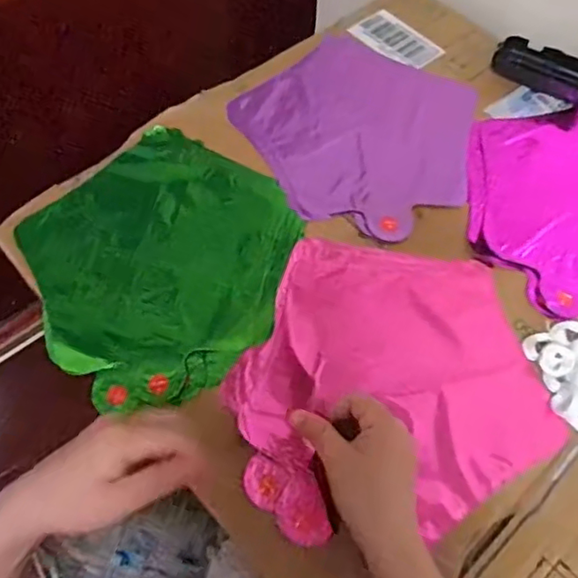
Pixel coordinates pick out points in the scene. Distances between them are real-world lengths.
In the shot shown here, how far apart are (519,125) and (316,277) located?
0.293 metres

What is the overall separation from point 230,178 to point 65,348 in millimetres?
216

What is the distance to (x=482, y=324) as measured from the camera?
1.619 feet

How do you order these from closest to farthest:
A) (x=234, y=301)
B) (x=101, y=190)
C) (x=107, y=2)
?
1. (x=234, y=301)
2. (x=101, y=190)
3. (x=107, y=2)

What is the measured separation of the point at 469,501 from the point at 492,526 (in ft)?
0.078

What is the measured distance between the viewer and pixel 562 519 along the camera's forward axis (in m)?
0.433

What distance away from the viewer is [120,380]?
46.5 centimetres

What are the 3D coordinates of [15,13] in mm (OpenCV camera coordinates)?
(-367, -369, 773)

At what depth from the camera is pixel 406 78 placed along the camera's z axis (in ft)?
2.118

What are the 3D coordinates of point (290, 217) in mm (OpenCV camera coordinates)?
(0, -66, 541)

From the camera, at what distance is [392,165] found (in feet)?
1.884

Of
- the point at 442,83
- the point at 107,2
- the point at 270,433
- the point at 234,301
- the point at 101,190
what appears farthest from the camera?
the point at 107,2

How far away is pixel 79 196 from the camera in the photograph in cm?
55.6

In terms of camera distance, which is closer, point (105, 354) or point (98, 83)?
point (105, 354)

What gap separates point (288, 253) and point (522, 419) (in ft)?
0.758

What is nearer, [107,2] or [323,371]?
[323,371]

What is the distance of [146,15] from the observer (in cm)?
88.8

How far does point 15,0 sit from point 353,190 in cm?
55.8

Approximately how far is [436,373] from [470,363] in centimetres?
2.8

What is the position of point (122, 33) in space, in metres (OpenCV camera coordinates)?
(-0.256, -0.393, 0.891)

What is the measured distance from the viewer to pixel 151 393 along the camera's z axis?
0.459 meters

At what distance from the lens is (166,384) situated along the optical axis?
46.4 cm

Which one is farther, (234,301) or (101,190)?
(101,190)
